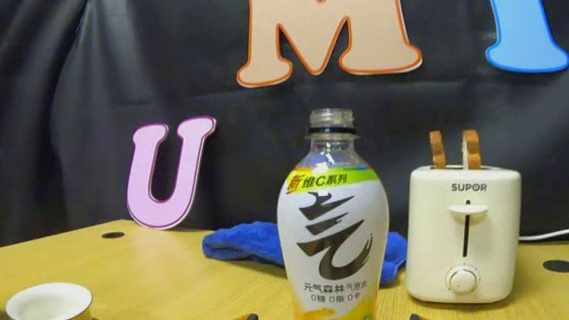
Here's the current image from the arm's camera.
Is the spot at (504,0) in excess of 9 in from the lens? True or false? true
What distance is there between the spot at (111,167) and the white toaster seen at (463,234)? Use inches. ~40.0 in
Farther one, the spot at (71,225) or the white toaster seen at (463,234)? the spot at (71,225)
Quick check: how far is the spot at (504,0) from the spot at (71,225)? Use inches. ~55.5 in
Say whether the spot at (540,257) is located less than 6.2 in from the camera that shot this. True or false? false
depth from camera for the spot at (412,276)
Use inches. ~13.1 in
